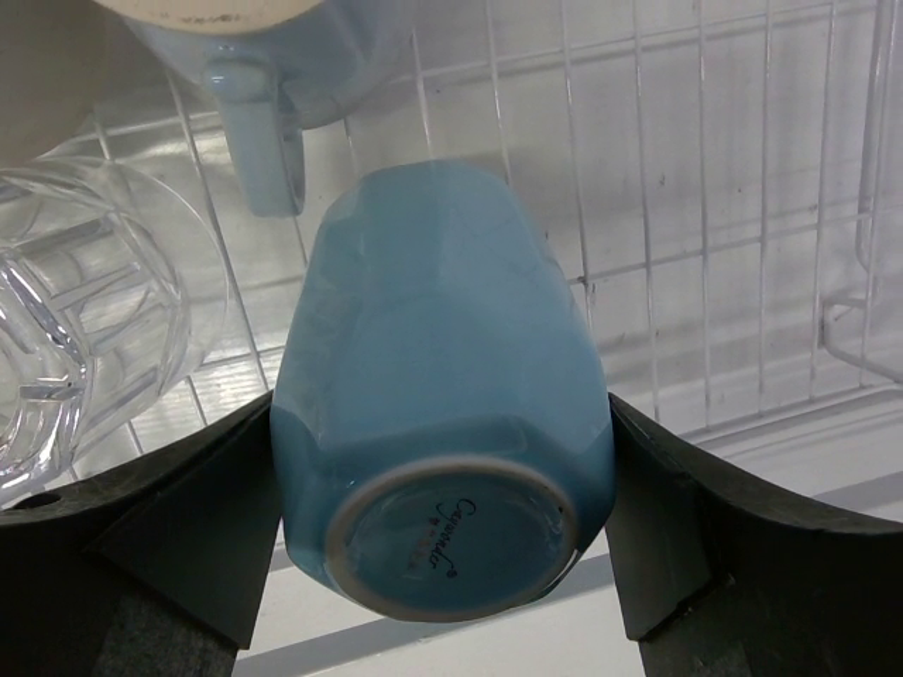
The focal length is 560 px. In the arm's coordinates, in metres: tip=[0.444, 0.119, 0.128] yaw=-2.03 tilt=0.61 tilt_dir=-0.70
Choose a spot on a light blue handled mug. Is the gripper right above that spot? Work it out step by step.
Light blue handled mug: pixel (443, 447)
Spot straight below the gripper: (443, 404)
Gap right in the image ≈ -0.005 m
Gap up in the image ≈ 0.013 m (measured parallel to the ground, though from here the point appears below the landing spot)
Image right, in the arm's axes = (cos(yaw), sin(yaw)) = (cos(-2.03), sin(-2.03)) = (-0.443, -0.896)
Image up, in the arm's axes = (-sin(yaw), cos(yaw)) = (0.896, -0.443)
Move = gap right · image right + gap up · image up = -0.005 · (-0.443, -0.896) + 0.013 · (0.896, -0.443) = (0.014, -0.001) m
Goal = tip + move = (0.444, 0.119) + (0.014, -0.001) = (0.458, 0.118) m
Distance to move = √(0.014² + (-0.001)²) = 0.014 m
Lined up (within 0.02 m)? 0.014 < 0.02, so yes
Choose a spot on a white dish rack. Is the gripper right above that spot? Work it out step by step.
White dish rack: pixel (700, 151)
Spot straight below the gripper: (443, 404)
Gap right in the image ≈ 0.134 m
Gap up in the image ≈ 0.069 m
Image right, in the arm's axes = (cos(yaw), sin(yaw)) = (cos(-2.03), sin(-2.03)) = (-0.443, -0.896)
Image up, in the arm's axes = (-sin(yaw), cos(yaw)) = (0.896, -0.443)
Move = gap right · image right + gap up · image up = 0.134 · (-0.443, -0.896) + 0.069 · (0.896, -0.443) = (0.002, -0.151) m
Goal = tip + move = (0.444, 0.119) + (0.002, -0.151) = (0.446, -0.032) m
Distance to move = √(0.002² + (-0.151)²) = 0.151 m
Lined up (within 0.02 m)? 0.151 ≥ 0.02, so no
